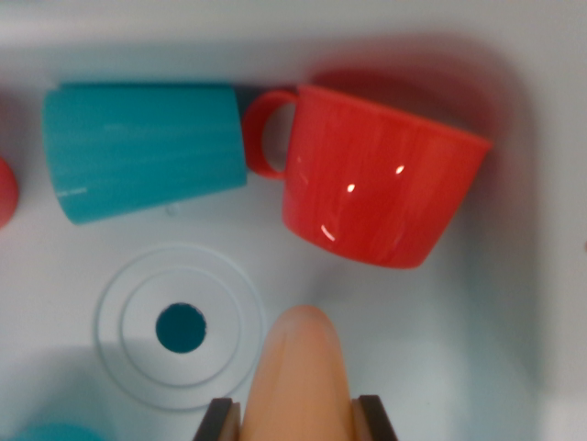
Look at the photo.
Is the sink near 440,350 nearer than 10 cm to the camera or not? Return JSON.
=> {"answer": false}
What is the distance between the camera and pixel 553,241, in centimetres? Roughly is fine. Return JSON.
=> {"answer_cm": 14}
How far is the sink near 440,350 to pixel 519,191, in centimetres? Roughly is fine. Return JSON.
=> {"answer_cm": 7}
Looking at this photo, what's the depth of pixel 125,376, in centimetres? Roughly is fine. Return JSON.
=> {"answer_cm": 20}
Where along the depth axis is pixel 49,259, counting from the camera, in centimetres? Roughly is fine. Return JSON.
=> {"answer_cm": 19}
